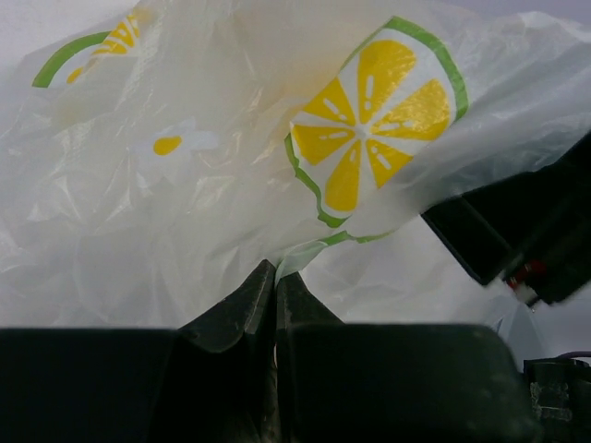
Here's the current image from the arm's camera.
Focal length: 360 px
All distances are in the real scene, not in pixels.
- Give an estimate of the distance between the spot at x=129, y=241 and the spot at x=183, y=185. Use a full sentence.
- The actual distance between the spot at x=129, y=241 and the spot at x=183, y=185 is close to 5.5 cm.
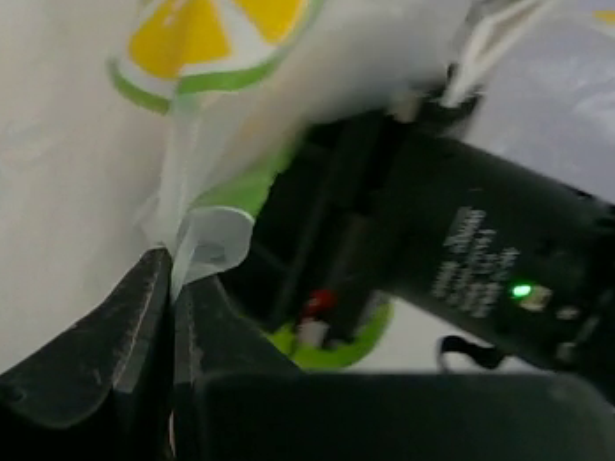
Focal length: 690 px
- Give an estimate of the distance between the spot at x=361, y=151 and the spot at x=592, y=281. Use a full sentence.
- The actual distance between the spot at x=361, y=151 and the spot at x=592, y=281 is close to 7.4 cm.
